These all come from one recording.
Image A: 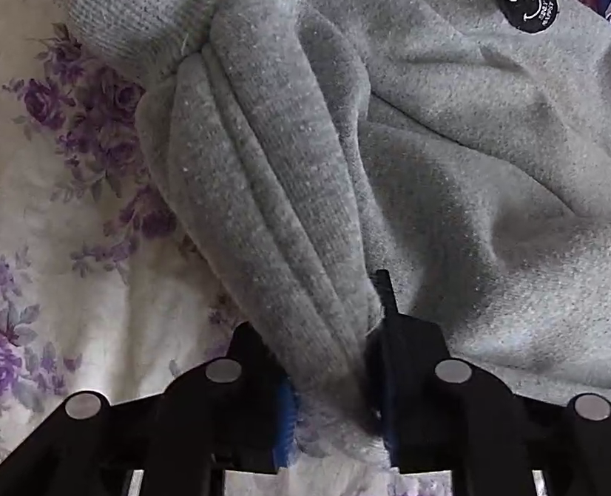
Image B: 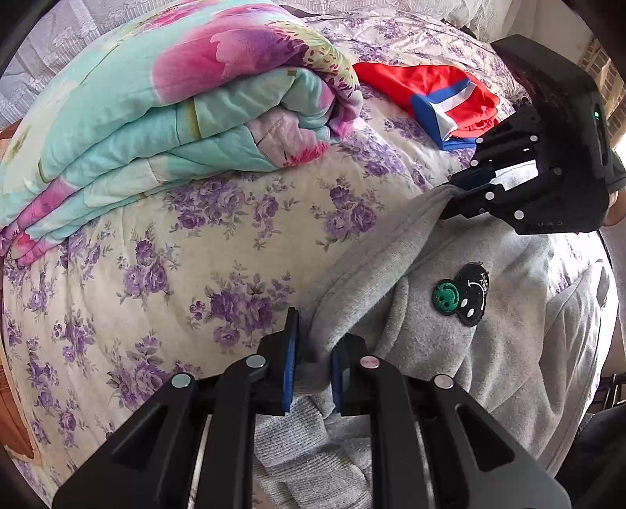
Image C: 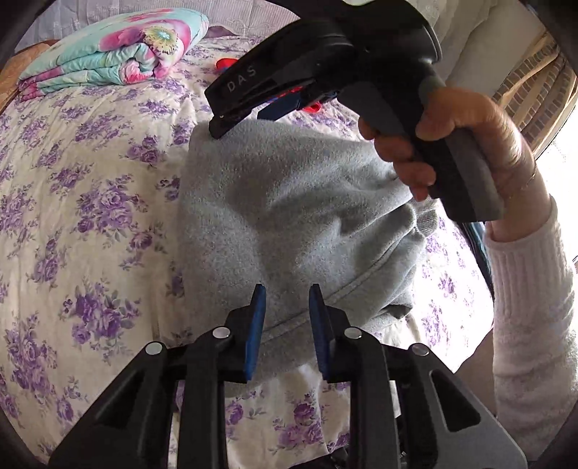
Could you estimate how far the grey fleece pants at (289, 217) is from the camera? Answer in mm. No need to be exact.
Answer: I'd say 175 millimetres.
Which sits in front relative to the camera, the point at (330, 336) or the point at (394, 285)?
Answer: The closer one is the point at (330, 336).
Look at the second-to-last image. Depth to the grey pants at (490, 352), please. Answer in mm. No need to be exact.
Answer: It's 131 millimetres away.
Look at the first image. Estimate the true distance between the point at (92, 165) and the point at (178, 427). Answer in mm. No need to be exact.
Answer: approx 105 millimetres
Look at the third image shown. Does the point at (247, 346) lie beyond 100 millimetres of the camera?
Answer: No
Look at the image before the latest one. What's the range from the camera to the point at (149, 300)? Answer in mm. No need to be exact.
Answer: I'd say 137 millimetres.
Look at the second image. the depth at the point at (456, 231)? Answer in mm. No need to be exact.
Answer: The camera is 154 millimetres from the point at (456, 231).
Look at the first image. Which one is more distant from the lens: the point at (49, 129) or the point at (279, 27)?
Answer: The point at (49, 129) is further away.
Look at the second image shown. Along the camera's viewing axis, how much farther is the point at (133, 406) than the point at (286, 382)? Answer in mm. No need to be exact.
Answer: That's about 35 millimetres.
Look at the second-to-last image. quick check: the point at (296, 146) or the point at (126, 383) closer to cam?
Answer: The point at (126, 383).
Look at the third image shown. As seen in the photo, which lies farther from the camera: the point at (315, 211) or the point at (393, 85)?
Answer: the point at (315, 211)
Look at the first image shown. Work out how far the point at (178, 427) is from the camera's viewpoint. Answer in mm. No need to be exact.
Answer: Around 71 millimetres.
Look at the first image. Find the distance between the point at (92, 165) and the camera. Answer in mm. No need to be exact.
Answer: Looks like 142 millimetres.
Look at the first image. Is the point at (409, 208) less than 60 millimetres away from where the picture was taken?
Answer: No
